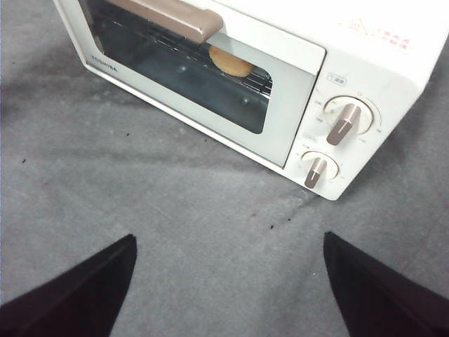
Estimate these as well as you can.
> Relative to the camera, where is the bread? Axes are x right, y down, z forward; units are cm.
(0.0, -10.1, 30.4)
> Suppose the camera sits at the origin with axes x right, y down, z forward. Where, in cm, is the knobs?
(8.0, -3.2, 22.6)
